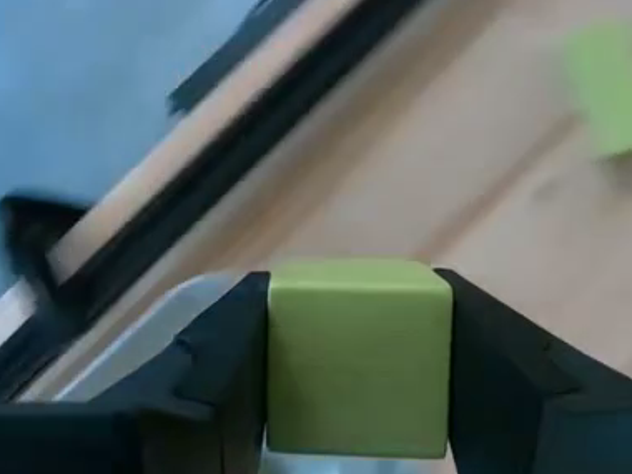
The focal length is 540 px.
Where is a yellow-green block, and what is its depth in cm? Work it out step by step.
Pixel: (358, 310)
Opposite edges: (269, 353), (448, 360)
Apparent size = √((448 − 269)² + (360 − 353)²) = 179 px
Physical size ≈ 2.9 cm
Depth = focal length × physical size / apparent size = 540 × 2.9 / 179 = 8.7 cm
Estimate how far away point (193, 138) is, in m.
0.268
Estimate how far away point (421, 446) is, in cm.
8.4
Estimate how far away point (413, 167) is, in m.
0.260
